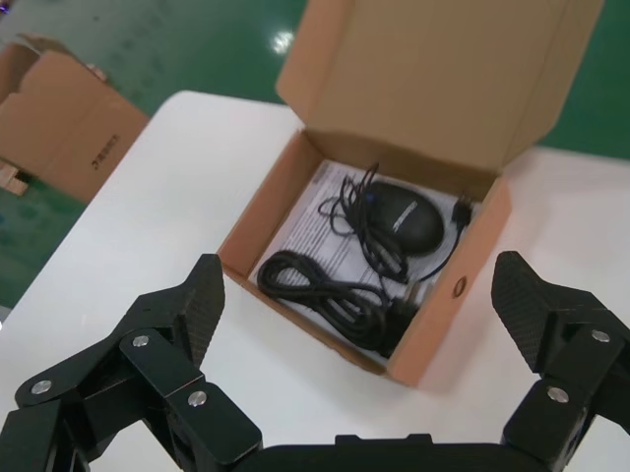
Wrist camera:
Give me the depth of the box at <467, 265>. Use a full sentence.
The depth of the box at <467, 265> is 313mm.
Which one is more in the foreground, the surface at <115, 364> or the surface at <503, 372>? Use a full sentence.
Of the surface at <115, 364> and the surface at <503, 372>, the lower depth value goes to the surface at <115, 364>.
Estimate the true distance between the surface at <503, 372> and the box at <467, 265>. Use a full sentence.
The real-world distance between the surface at <503, 372> and the box at <467, 265> is approximately 81mm.
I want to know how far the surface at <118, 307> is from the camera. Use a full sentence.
In this image, the depth of the surface at <118, 307> is roughly 577mm.
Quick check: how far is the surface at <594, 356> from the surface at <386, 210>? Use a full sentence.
The vector from the surface at <594, 356> to the surface at <386, 210> has a length of 283mm.
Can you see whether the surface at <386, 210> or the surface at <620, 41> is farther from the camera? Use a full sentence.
Looking at the surface at <386, 210> and the surface at <620, 41>, the one further back is the surface at <620, 41>.
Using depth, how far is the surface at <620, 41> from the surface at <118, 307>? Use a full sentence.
A straight line from the surface at <620, 41> to the surface at <118, 307> would be 1366mm long.
